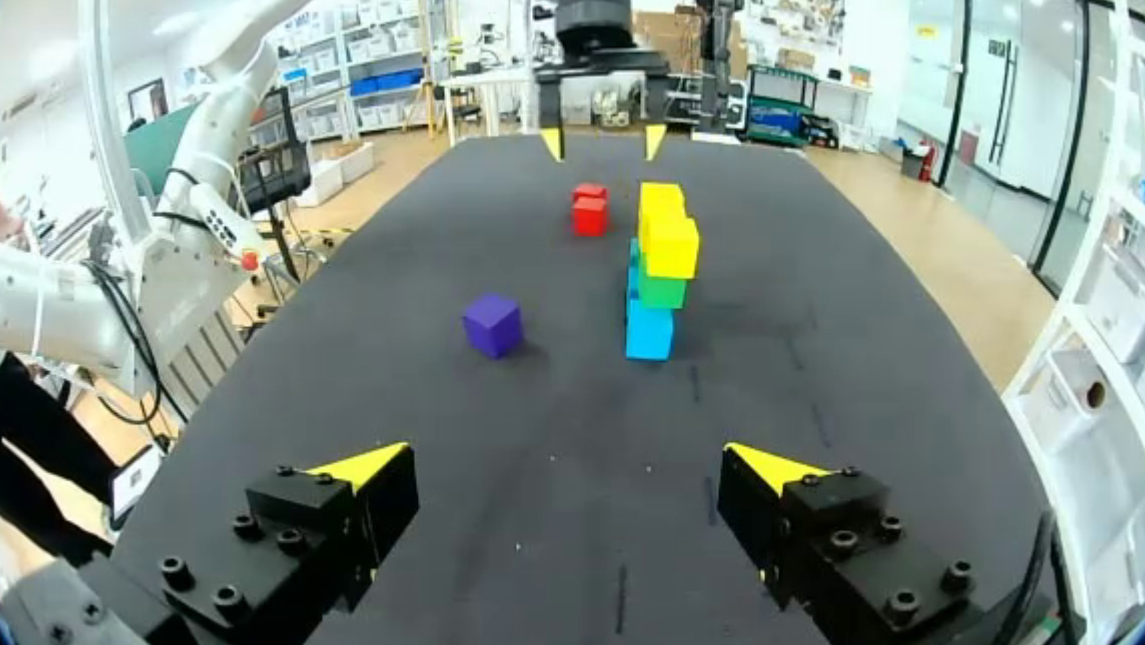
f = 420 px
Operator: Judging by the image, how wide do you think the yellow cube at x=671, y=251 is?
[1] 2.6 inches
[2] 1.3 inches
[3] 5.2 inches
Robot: 2
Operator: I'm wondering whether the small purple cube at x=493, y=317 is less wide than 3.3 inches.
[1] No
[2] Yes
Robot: 2
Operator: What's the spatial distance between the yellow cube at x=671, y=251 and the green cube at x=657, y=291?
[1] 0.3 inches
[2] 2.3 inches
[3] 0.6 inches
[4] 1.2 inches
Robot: 4
